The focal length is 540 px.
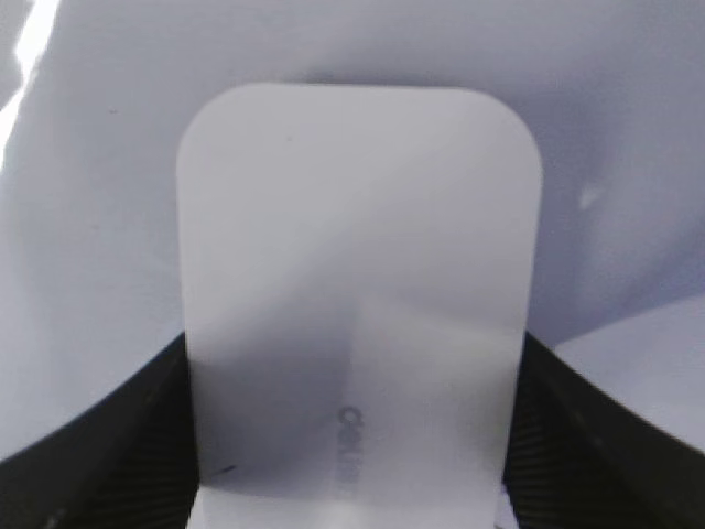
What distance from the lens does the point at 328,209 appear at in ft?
0.30

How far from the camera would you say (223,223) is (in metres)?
0.09

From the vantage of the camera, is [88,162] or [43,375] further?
[43,375]

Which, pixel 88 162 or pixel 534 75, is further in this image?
pixel 88 162

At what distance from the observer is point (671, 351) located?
5.24 inches

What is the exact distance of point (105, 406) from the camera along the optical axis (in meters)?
0.09

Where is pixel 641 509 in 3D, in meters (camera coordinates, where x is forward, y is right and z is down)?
(0.060, 0.032, 0.029)

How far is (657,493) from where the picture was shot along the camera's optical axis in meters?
0.06

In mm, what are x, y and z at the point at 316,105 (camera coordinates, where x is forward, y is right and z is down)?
(88, -6, -23)

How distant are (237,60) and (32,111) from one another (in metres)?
0.05

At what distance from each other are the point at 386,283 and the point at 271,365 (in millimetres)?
27

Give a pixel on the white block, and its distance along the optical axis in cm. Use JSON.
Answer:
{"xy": [358, 299], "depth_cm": 9.6}

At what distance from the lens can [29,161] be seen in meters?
0.14

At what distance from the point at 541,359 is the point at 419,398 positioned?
0.02 metres

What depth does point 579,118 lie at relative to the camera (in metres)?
0.11

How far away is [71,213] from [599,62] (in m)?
0.13

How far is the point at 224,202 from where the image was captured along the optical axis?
93 millimetres

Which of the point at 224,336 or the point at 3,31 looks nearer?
the point at 224,336
